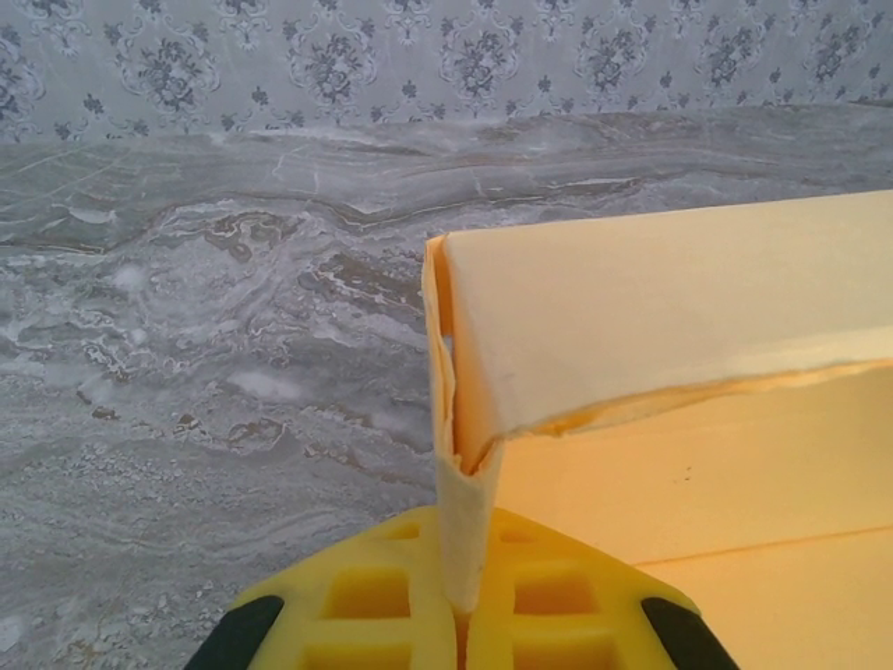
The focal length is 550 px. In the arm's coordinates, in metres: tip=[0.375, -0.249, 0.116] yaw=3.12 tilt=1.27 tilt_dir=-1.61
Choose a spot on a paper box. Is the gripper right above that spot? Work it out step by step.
Paper box: at (662, 387)
Spot straight below the gripper: (461, 541)
Error right in the picture ≈ 0.016 m
Error up in the picture ≈ -0.009 m (as if seen from straight overhead; perspective puts the point's pixel above the landing spot)
Picture right, in the arm's axes = (cos(yaw), sin(yaw)) = (cos(3.12), sin(3.12)) = (-1.000, 0.022)
Picture up, in the arm's axes = (-sin(yaw), cos(yaw)) = (-0.022, -1.000)
Move = error right × picture right + error up × picture up = 0.016 × (-1.000, 0.022) + (-0.009) × (-0.022, -1.000) = (-0.016, 0.009) m
Goal = tip + move = (0.375, -0.249) + (-0.016, 0.009) = (0.359, -0.240) m
Distance to move = √((-0.016)² + 0.009²) = 0.018 m
Lined up (within 0.02 m)? 0.018 < 0.02, so yes
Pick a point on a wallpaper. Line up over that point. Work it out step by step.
Wallpaper: at (91, 69)
Spot straight below the gripper: (461, 541)
Error right in the picture ≈ -0.253 m
Error up in the picture ≈ 0.354 m
Picture right, in the arm's axes = (cos(yaw), sin(yaw)) = (cos(3.12), sin(3.12)) = (-1.000, 0.022)
Picture up, in the arm's axes = (-sin(yaw), cos(yaw)) = (-0.022, -1.000)
Move = error right × picture right + error up × picture up = -0.253 × (-1.000, 0.022) + 0.354 × (-0.022, -1.000) = (0.245, -0.360) m
Goal = tip + move = (0.375, -0.249) + (0.245, -0.360) = (0.620, -0.609) m
Distance to move = √(0.245² + (-0.360)²) = 0.435 m
Lined up already (within 0.02 m)? 0.435 ≥ 0.02, so no
